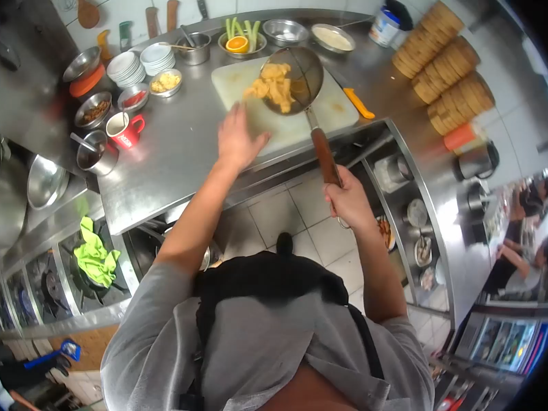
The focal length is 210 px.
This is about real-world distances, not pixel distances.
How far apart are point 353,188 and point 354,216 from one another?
5.3 cm

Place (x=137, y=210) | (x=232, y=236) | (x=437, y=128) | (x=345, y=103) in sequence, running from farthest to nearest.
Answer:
(x=232, y=236) → (x=437, y=128) → (x=345, y=103) → (x=137, y=210)

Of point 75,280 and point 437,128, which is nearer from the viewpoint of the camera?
point 75,280

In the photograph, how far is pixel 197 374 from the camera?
13.5cm

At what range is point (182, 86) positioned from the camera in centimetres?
58.0

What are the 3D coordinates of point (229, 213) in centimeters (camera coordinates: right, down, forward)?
(-29.3, 5.3, 138.9)

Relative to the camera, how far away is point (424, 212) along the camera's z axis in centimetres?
89.2

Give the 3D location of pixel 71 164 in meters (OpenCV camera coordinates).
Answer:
(-0.551, -0.113, 0.369)

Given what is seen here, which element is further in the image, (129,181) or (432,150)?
(432,150)

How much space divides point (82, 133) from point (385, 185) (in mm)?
1256

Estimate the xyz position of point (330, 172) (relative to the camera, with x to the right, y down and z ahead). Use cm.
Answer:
(11.8, -6.7, 42.2)

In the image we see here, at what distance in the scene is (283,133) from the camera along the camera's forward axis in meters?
0.54

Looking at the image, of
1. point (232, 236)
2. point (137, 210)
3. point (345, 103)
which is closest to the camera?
point (137, 210)

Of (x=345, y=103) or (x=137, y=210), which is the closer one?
(x=137, y=210)

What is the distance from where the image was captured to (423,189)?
67.9 cm

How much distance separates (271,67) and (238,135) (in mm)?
240

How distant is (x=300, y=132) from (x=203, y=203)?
0.32 meters

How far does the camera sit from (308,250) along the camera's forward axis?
1.36 metres

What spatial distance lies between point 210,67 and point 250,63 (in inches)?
8.09

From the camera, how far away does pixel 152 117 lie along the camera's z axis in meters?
0.52

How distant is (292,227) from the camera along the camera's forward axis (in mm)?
1392

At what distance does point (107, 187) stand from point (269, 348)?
1.948 ft

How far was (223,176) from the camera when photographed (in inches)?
15.78
